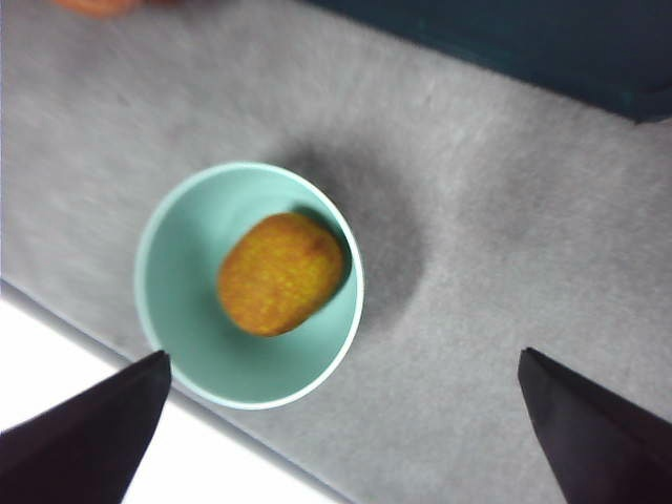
Is the brownish-orange fruit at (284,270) narrow enough for the fingers, given they open to 1 inch? Return JSON.
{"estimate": false}
If the mint-green bowl at (238,370) is your reference, is the brownish-orange fruit up or down in this image? Return JSON.
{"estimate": "up"}
